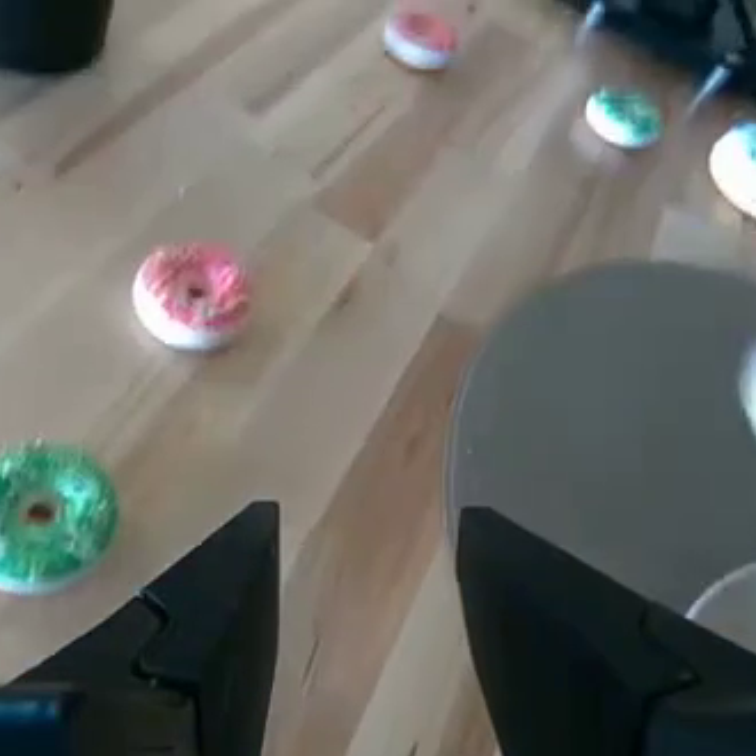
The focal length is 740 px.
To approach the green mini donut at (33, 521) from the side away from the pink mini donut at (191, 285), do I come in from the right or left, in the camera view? left
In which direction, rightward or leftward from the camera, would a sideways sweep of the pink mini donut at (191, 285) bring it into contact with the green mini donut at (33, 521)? leftward
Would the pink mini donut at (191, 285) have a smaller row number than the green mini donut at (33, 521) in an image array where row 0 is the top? yes
